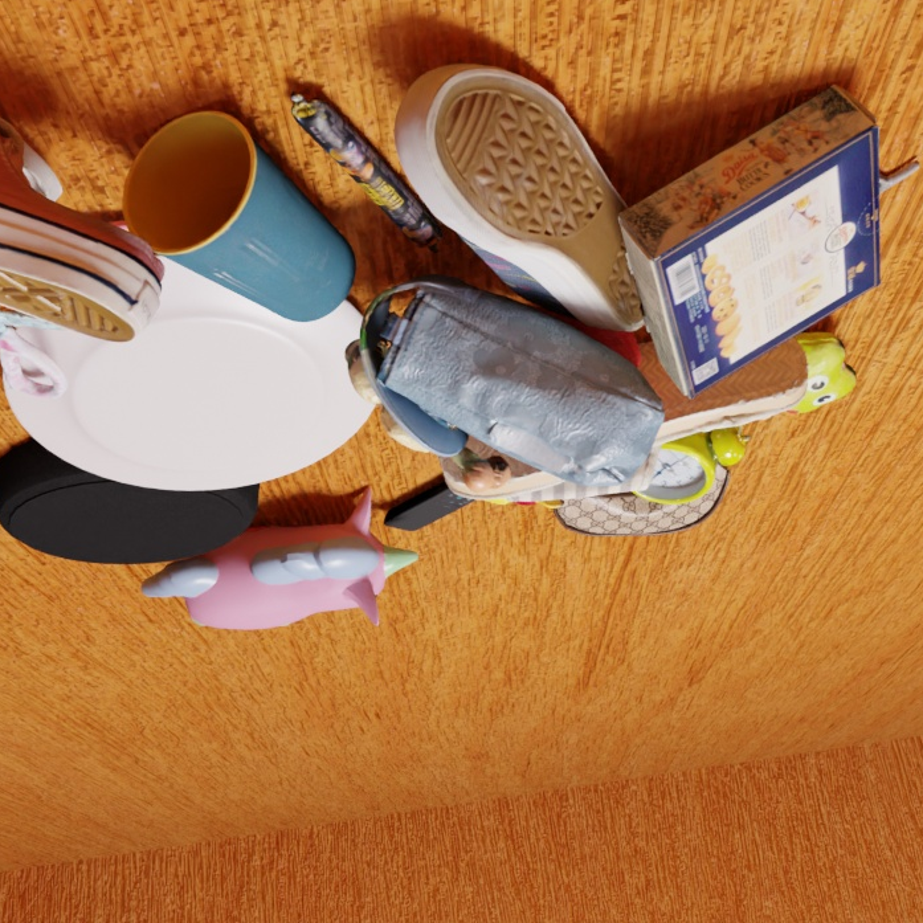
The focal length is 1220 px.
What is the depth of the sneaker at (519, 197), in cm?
67.4
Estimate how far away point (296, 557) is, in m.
1.018
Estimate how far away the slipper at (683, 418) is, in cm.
87.6
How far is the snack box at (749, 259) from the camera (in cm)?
70.6
